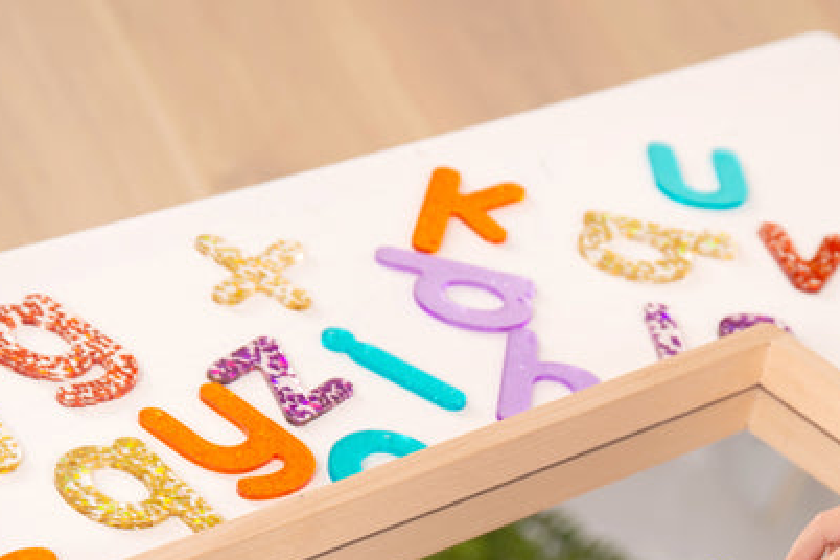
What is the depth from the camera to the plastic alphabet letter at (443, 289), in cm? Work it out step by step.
Edges: (375, 259), (534, 297)
Real size across the view ≈ 7.5 cm
Apparent size = √((534 − 375)² + (297 − 259)²) = 163 px
Focal length ≈ 4470 px
Depth = focal length × real size ÷ apparent size = 4470 × 7.5 ÷ 163 = 205.7 cm
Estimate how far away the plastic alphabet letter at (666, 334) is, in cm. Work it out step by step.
Edges: (653, 302), (673, 357)
Real size across the view ≈ 2.6 cm
Apparent size = √((673 − 653)² + (357 − 302)²) = 59 px
Depth = focal length × real size ÷ apparent size = 4470 × 2.6 ÷ 59 = 197.0 cm
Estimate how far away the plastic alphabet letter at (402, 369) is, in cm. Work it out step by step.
Edges: (322, 331), (465, 406)
Real size across the view ≈ 7.2 cm
Apparent size = √((465 − 322)² + (406 − 331)²) = 161 px
Depth = focal length × real size ÷ apparent size = 4470 × 7.2 ÷ 161 = 199.9 cm
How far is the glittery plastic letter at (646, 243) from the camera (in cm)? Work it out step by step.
Edges: (579, 234), (732, 260)
Real size across the view ≈ 7.3 cm
Apparent size = √((732 − 579)² + (260 − 234)²) = 155 px
Depth = focal length × real size ÷ apparent size = 4470 × 7.3 ÷ 155 = 210.5 cm
